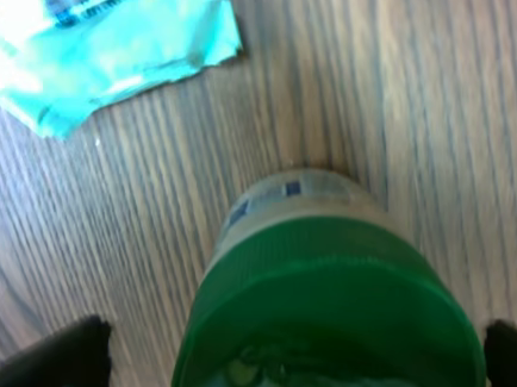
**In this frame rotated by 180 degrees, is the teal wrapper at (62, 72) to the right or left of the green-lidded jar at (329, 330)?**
right

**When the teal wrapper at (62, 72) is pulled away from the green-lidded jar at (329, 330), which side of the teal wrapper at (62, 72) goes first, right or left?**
left

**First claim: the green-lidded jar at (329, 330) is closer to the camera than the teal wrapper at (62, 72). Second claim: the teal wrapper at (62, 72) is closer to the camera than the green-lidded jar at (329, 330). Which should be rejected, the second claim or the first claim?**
the second claim

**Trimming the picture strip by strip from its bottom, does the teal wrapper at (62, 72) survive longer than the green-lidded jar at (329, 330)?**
yes

